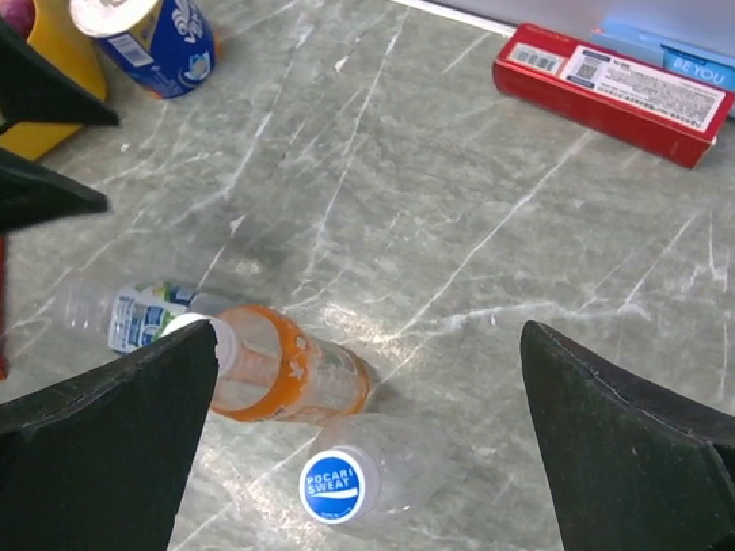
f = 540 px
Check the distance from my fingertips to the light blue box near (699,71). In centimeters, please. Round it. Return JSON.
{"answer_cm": 43}
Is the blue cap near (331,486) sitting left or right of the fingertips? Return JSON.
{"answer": "left"}
